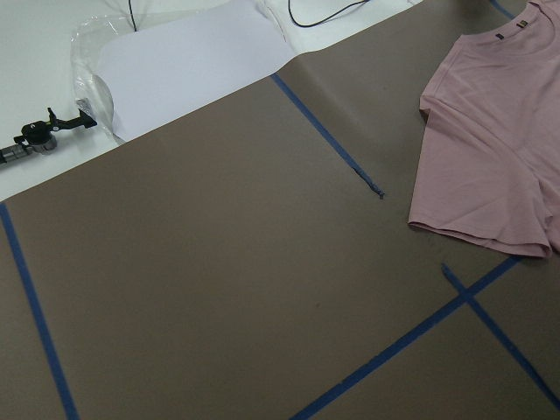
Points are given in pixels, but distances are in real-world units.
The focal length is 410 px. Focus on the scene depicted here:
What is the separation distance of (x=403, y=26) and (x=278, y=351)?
1.764 feet

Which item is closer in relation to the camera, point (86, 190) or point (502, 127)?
point (86, 190)

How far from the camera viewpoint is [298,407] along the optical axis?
398 millimetres

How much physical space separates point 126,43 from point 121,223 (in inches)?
17.83

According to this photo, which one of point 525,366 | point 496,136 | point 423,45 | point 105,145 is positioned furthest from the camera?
point 105,145

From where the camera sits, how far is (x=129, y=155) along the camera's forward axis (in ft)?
1.776

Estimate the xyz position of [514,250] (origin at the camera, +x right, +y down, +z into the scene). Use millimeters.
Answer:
(271, 44, 471)

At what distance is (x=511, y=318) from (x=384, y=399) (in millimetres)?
165

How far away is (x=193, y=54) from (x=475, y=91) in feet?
1.615

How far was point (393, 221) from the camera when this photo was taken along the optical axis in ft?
1.611

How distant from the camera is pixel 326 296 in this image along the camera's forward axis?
0.450 metres

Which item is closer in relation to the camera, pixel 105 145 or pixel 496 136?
pixel 496 136

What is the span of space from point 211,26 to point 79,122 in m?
0.321

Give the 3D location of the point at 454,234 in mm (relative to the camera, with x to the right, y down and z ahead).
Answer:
(207, 26, 483)

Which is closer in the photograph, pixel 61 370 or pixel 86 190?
pixel 61 370

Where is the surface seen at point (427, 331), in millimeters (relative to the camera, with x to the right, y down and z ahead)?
(156, 126, 431)

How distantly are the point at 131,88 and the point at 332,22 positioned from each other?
1.373 ft

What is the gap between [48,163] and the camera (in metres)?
0.658

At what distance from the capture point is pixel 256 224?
0.493 metres

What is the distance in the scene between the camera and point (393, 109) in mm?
573

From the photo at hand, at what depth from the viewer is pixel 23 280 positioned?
46.1 cm

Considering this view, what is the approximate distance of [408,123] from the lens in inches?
22.08

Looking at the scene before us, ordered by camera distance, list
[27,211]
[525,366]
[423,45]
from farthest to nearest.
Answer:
[423,45], [27,211], [525,366]
